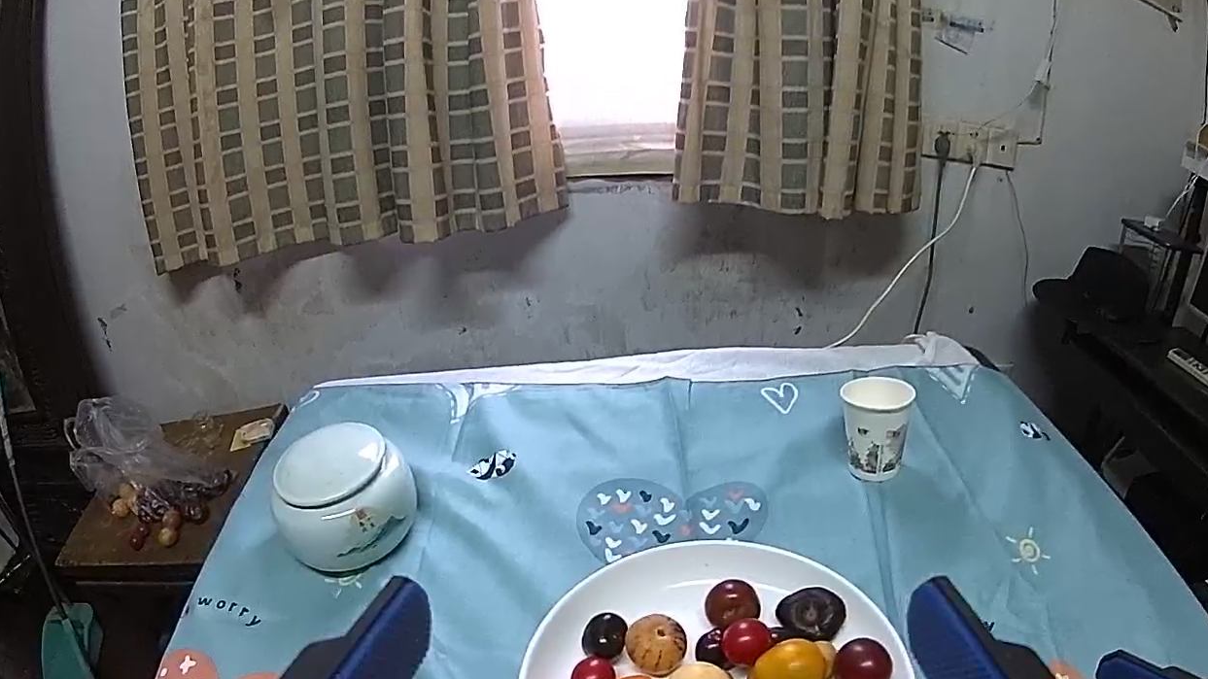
(1) Which direction would be a mistaken instruction for sliding from the paper cup over to the lid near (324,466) in this image, left or right?
Solution: Right.
(2) If the lid were dragged vertically to the bottom of the photo, would the bottom-right quarter contain it?
Solution: No.
(3) After spinning the image half a turn, is the paper cup on the right-hand side?
Solution: No.
